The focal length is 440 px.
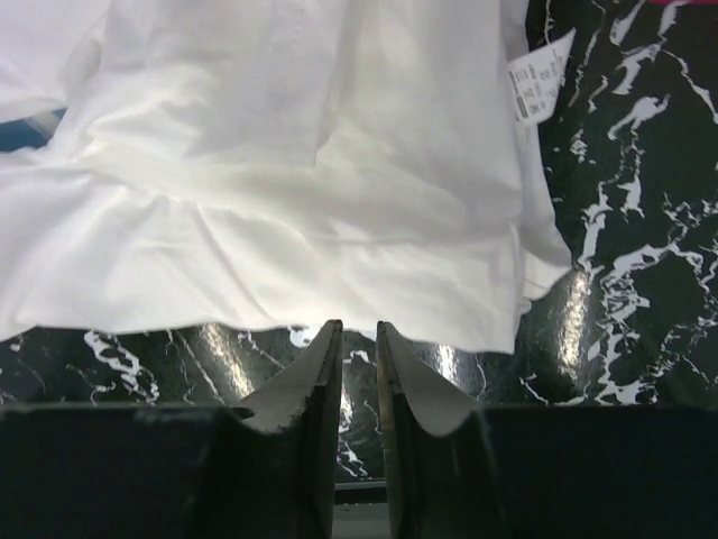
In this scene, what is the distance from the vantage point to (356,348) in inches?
10.56

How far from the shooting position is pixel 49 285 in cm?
22.9

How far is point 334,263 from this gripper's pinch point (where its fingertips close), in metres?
0.046

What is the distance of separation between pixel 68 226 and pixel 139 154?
77mm

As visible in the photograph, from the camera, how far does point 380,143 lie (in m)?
0.163

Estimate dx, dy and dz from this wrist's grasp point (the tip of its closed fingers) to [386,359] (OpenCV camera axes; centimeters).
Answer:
(0.8, 0.3, -3.3)

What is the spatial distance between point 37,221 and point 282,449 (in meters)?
0.208

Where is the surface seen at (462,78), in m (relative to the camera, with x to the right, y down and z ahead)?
(0.034, -0.067, 0.150)

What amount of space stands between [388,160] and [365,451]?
25.5 cm

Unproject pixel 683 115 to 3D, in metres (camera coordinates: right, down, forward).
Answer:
(0.129, -0.064, 0.175)

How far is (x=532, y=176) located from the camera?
182 mm

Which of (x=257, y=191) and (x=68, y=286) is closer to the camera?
(x=257, y=191)

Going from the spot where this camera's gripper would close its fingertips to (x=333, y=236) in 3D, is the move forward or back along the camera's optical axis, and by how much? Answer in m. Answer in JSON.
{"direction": "forward", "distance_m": 0.033}

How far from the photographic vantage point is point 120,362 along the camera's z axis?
28.5cm

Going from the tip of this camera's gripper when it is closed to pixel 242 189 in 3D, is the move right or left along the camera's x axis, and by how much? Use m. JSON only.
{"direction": "left", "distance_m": 0.044}

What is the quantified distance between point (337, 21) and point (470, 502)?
0.139 m

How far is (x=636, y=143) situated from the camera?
7.19 inches

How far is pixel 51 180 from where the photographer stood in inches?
7.36

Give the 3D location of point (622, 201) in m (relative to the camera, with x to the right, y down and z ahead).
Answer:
(0.119, -0.033, 0.200)

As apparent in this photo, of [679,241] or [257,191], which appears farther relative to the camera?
[679,241]

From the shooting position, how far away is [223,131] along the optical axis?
14.7 cm

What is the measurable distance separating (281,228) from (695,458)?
16.1 cm

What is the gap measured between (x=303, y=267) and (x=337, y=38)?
0.088m

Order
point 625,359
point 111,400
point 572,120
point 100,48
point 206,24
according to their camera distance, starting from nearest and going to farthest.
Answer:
point 206,24
point 100,48
point 572,120
point 625,359
point 111,400

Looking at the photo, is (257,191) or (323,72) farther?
(257,191)

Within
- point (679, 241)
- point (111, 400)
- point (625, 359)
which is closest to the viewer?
point (679, 241)

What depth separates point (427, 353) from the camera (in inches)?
10.57
